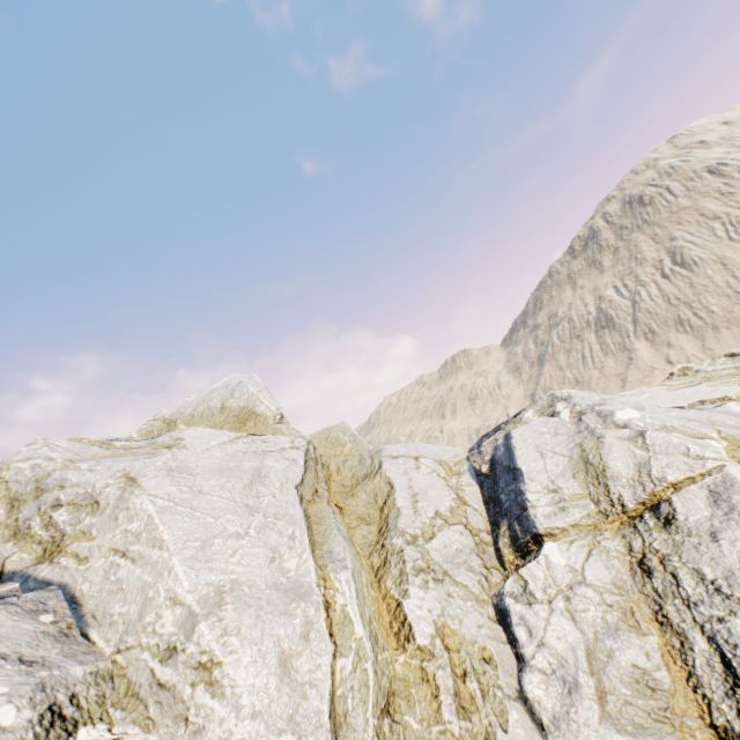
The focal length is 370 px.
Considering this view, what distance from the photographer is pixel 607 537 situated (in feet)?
23.7

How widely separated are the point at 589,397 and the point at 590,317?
70478mm

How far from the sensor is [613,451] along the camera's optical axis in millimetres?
8227

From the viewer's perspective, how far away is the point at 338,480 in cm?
1067

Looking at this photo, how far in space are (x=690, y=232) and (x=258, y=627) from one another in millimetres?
81471

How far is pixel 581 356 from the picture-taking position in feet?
218

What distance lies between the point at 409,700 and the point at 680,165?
99.6 m

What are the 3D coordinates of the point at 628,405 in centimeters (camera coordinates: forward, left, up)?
(959, -670, -91)

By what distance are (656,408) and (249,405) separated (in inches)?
443

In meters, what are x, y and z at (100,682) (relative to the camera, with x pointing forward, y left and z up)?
(5.05, 3.69, -4.27)

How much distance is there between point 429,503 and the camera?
9.55 meters

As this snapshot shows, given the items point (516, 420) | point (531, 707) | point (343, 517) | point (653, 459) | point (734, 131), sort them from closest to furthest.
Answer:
1. point (531, 707)
2. point (653, 459)
3. point (343, 517)
4. point (516, 420)
5. point (734, 131)

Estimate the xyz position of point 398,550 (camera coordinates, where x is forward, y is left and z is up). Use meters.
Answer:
(7.95, -0.61, -3.89)

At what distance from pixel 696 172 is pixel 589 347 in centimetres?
3775

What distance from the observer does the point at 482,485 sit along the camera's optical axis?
35.7 ft

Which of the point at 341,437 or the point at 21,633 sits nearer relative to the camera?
the point at 21,633

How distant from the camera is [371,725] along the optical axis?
17.1 feet

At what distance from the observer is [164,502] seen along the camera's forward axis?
6945 millimetres

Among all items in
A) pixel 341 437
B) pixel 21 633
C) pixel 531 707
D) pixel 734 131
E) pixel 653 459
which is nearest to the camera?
pixel 21 633

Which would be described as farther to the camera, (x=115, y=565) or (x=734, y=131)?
(x=734, y=131)

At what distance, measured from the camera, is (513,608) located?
6.93 metres

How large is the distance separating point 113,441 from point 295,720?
7.94 m

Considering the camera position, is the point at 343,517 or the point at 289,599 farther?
the point at 343,517
